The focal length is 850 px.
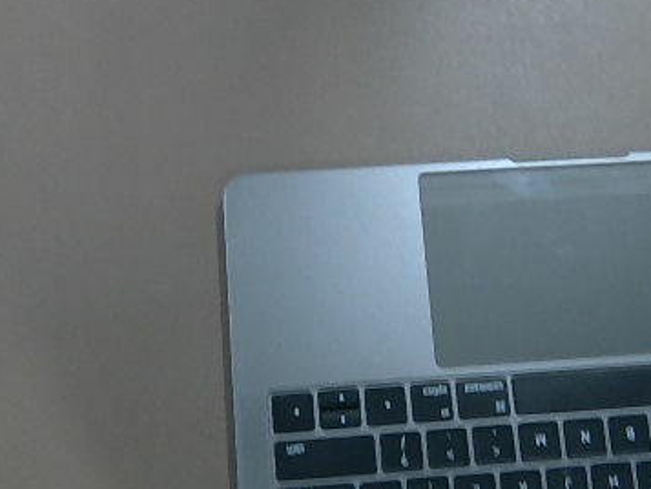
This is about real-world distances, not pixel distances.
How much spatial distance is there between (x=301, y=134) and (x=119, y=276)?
0.101 metres

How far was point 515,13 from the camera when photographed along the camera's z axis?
0.401 meters

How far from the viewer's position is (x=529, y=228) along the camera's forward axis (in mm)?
367

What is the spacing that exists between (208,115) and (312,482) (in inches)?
6.55

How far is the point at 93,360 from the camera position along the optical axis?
1.164ft

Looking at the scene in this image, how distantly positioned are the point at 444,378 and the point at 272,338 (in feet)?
0.240

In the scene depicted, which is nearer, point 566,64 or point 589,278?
point 589,278

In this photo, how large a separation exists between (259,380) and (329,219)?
74mm

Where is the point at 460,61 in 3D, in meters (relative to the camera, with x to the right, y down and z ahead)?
(0.062, -0.084, 0.394)

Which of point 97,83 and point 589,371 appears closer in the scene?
point 589,371

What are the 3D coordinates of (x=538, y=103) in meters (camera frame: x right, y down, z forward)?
(0.098, -0.065, 0.391)

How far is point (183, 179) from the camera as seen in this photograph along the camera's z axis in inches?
14.77

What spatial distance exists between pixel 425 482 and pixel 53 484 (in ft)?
0.494

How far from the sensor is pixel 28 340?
356 millimetres

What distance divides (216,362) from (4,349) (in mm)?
88

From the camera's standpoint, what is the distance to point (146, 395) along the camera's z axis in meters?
0.352

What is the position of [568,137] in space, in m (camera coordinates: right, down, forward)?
(0.111, -0.049, 0.387)

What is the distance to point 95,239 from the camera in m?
0.367

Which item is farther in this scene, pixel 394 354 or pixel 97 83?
pixel 97 83

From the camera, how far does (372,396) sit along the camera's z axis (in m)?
0.346

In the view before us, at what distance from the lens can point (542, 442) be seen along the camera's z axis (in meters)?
0.343
